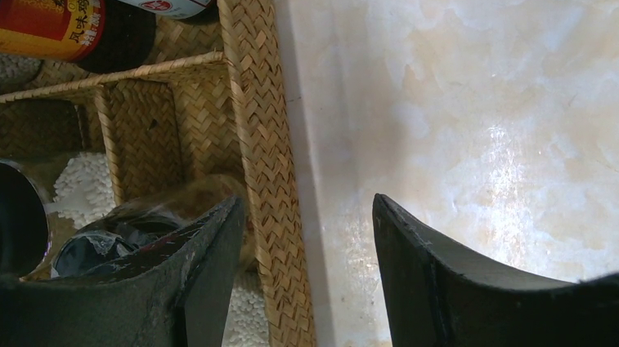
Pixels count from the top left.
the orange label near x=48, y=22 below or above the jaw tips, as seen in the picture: Above
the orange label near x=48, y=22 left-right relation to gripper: Left
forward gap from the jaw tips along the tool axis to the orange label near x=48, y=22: 3.1 inches
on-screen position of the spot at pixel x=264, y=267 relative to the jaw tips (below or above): Below
